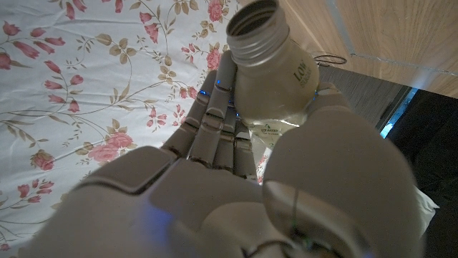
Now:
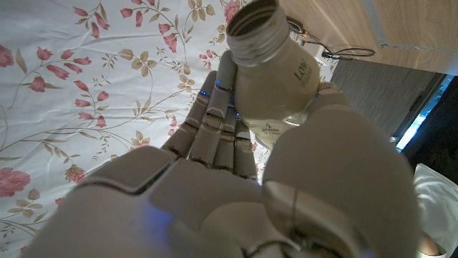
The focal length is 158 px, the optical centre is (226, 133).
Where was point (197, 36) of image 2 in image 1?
[180, 28]
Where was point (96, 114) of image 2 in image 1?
[68, 98]
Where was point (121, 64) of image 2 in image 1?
[98, 48]
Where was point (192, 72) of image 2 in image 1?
[174, 64]
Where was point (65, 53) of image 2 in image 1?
[35, 31]
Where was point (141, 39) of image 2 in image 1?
[120, 25]
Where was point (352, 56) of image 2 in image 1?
[328, 63]
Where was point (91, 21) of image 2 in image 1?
[67, 1]
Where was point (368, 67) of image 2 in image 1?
[346, 76]
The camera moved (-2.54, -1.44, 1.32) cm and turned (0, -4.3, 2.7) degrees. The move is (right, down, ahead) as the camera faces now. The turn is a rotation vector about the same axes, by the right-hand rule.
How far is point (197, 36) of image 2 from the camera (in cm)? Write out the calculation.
In image 1: (180, 28)
Lens distortion: small, but non-square pixels can throw off triangulation
Depth by eye ≈ 39.5 cm
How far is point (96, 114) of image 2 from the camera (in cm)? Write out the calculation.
In image 1: (68, 98)
Lens distortion: small
With the camera's turn undone = (68, 98) rotated by (0, 4.3, -2.7) degrees = (89, 107)
Parallax in x = 89 - 96 = -7 px, too small to triangulate
Depth by eye ≈ 34.1 cm
